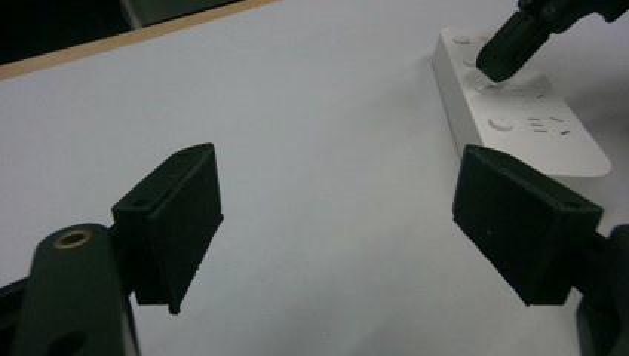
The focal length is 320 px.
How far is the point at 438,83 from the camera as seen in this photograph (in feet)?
1.022

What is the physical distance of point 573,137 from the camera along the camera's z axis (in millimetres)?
200

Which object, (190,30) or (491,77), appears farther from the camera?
(190,30)

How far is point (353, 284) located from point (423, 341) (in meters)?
0.043

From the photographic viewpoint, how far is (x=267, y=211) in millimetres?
210

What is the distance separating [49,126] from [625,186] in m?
0.455

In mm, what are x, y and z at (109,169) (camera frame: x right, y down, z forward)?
(-158, -6, 245)

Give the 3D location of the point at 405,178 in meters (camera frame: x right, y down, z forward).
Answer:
(0.064, 0.000, 0.225)

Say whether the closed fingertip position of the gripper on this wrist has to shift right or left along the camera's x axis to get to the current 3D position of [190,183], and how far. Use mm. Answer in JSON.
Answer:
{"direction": "left", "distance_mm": 43}

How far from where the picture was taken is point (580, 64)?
1.072 ft

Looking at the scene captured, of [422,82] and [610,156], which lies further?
[422,82]

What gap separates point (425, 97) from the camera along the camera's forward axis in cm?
29.7

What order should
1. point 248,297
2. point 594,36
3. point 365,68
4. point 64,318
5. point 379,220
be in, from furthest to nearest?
1. point 594,36
2. point 365,68
3. point 379,220
4. point 248,297
5. point 64,318

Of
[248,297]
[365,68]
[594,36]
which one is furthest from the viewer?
[594,36]

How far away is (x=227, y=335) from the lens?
15.7 centimetres

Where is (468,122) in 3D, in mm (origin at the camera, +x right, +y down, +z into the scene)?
(108, -39, 226)

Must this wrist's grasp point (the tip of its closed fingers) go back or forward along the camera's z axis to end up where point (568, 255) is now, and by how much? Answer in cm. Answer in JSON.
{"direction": "back", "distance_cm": 3.9}

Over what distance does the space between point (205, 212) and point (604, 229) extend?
22.4 centimetres

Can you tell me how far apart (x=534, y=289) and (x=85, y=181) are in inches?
10.84

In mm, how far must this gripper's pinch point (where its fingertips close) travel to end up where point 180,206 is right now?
54

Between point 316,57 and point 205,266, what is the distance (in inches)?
10.55

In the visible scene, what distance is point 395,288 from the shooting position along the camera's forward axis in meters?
0.170

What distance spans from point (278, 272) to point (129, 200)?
0.119 meters

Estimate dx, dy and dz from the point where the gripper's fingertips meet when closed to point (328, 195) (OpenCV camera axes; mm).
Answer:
(-1, 9, 107)

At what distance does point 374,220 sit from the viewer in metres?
0.201

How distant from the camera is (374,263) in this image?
0.593ft

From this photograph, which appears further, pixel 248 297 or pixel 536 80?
pixel 536 80
